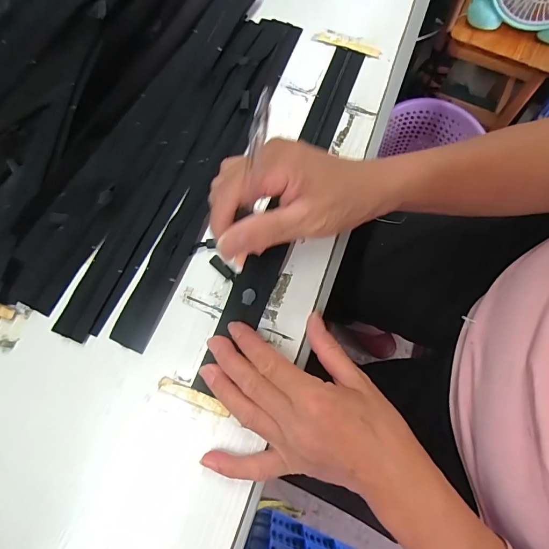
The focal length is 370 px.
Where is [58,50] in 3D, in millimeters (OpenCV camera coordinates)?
(-194, -201, 336)

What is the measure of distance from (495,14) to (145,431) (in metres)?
0.948

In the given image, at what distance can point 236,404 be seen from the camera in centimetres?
26.8

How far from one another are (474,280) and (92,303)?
36.9cm

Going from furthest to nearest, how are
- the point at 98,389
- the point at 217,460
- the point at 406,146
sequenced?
1. the point at 406,146
2. the point at 98,389
3. the point at 217,460

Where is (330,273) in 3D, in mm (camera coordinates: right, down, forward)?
(47, -1, 315)

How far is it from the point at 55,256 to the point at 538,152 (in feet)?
1.299

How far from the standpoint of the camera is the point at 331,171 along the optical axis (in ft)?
0.801

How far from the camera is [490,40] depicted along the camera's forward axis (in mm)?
770

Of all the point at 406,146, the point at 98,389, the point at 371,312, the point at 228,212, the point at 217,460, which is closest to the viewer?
the point at 228,212

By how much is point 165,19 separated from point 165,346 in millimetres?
301

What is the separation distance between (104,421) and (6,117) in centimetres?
27.2

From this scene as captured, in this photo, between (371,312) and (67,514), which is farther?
(371,312)

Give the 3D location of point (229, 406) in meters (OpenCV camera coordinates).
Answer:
(-0.032, 0.095, 0.270)

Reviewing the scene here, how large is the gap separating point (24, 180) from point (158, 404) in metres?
0.221

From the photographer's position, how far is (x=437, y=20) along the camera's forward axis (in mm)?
1073

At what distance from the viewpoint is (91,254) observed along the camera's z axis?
12.54 inches

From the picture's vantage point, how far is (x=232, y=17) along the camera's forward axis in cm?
38.1

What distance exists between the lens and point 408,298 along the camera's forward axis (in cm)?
41.9

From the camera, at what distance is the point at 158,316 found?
0.307 meters

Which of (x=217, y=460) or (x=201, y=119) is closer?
(x=217, y=460)

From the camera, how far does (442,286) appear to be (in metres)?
0.406

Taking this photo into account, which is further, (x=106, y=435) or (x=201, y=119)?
(x=201, y=119)
